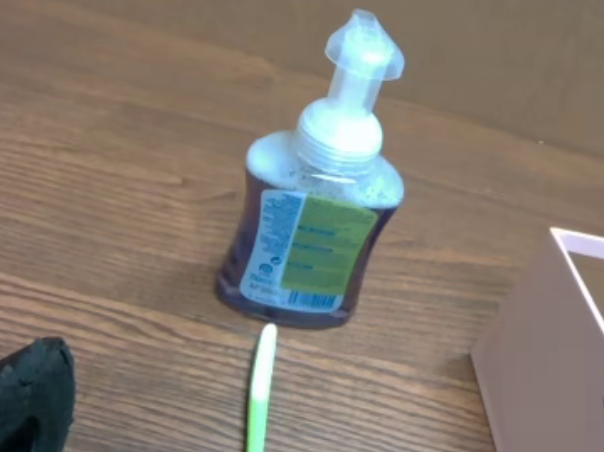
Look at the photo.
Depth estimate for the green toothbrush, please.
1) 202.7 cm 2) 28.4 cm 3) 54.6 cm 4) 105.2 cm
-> 2
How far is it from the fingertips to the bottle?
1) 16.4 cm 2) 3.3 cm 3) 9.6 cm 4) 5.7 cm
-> 1
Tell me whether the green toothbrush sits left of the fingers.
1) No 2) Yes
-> 2
